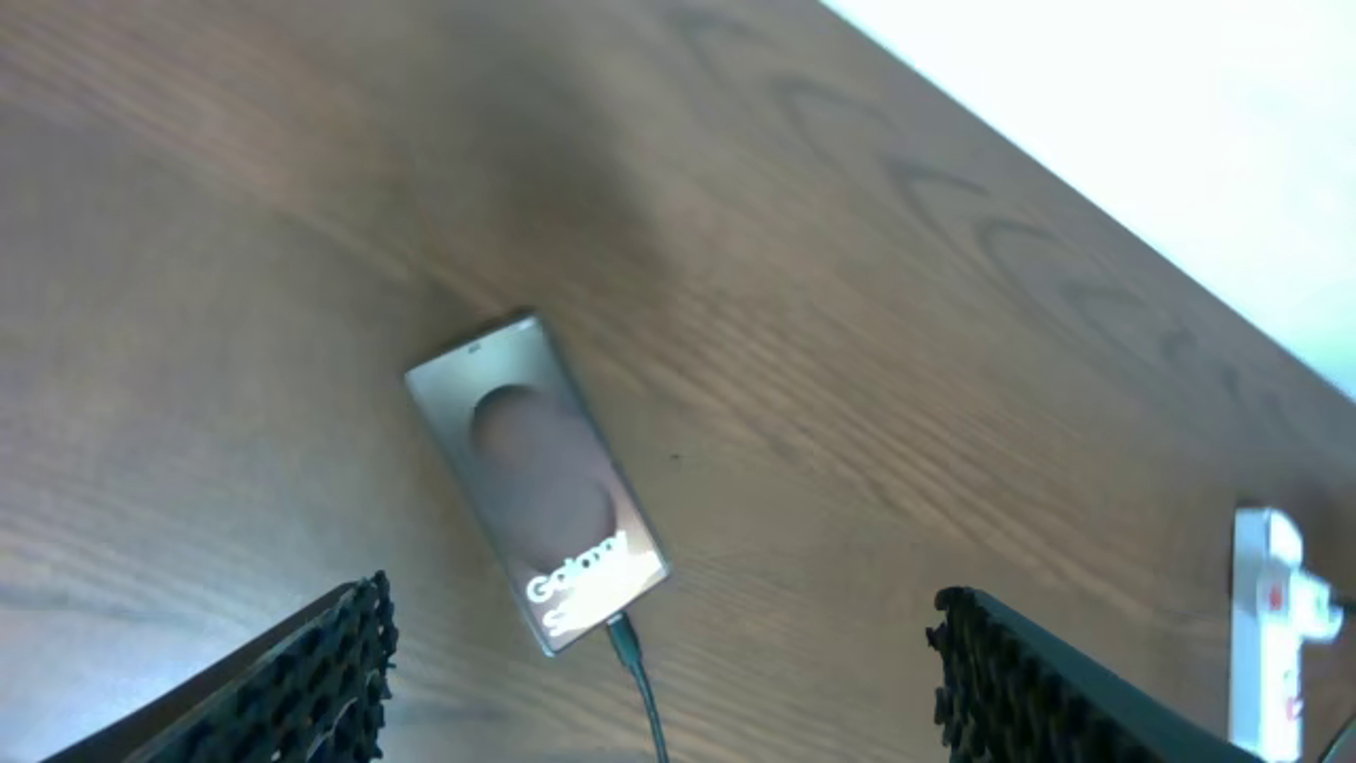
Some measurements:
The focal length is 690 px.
Question: Judging by the image, how wide do you think the phone is? Reply in plain English.
Answer: Width-wise, the phone comes in at 7.4 centimeters.

Question: What is the length of the phone at its widest or tallest, whichever is longer? Reply in plain English.
Answer: The real-world length of the phone comes to approximately 16.0 centimeters.

